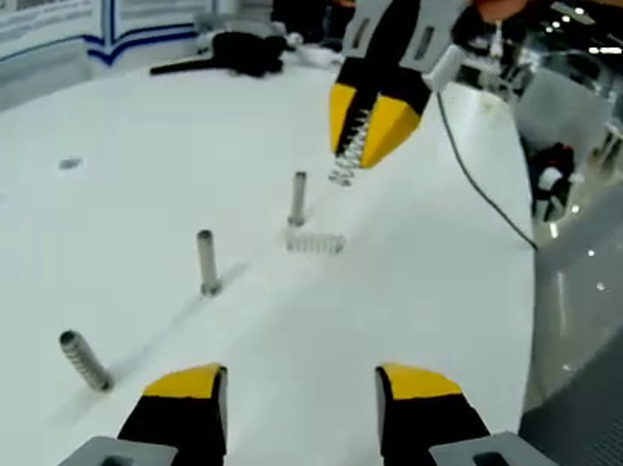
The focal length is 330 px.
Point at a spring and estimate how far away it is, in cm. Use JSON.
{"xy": [309, 242], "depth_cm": 31.3}
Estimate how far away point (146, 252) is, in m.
0.278
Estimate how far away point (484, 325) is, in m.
0.243
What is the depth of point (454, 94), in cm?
111.7
